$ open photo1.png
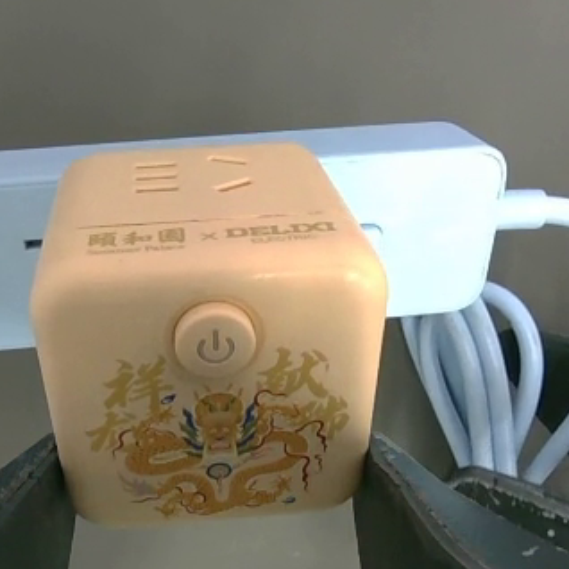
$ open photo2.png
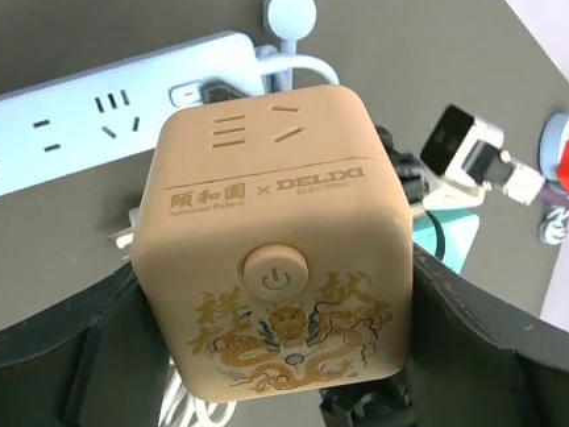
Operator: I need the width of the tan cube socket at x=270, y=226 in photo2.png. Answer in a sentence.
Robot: The physical width of the tan cube socket at x=270, y=226 in photo2.png comes out to 5.4 cm.
